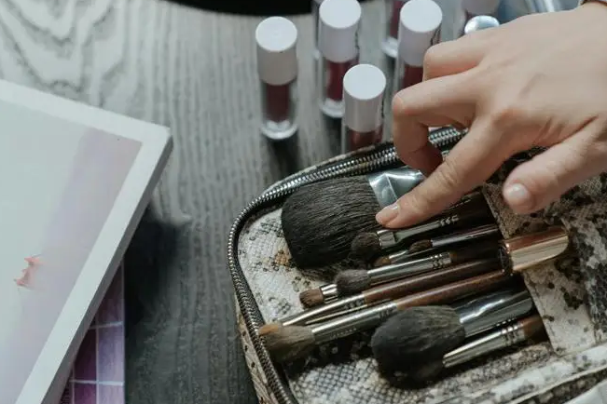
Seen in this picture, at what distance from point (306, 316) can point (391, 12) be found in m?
0.24

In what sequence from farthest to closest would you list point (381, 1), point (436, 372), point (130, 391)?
point (381, 1) > point (130, 391) > point (436, 372)

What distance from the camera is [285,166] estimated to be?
56 cm

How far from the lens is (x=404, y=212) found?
1.43 feet

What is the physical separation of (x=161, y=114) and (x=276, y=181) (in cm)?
9

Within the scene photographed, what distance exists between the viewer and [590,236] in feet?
1.40

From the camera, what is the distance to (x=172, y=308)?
1.72ft

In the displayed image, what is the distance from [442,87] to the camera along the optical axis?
16.8 inches

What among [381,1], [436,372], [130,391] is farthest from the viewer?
[381,1]

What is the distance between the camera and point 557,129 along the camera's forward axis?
406 millimetres

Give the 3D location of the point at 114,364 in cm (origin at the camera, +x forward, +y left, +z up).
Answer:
(51, 11, -9)

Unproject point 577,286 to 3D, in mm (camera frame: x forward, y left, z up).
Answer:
(429, -134, -41)

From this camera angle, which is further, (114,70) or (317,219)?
(114,70)

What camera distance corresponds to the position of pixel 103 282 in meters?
0.49

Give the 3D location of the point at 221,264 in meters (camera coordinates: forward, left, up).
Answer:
(0.53, 0.05, -0.04)

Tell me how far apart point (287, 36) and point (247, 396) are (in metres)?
0.21

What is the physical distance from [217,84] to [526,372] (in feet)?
0.94

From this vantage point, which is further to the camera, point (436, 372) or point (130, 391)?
point (130, 391)

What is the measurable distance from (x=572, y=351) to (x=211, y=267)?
0.22 metres

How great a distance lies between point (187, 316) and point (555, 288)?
0.22 m

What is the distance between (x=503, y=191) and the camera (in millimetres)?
407

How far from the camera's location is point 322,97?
1.88 feet
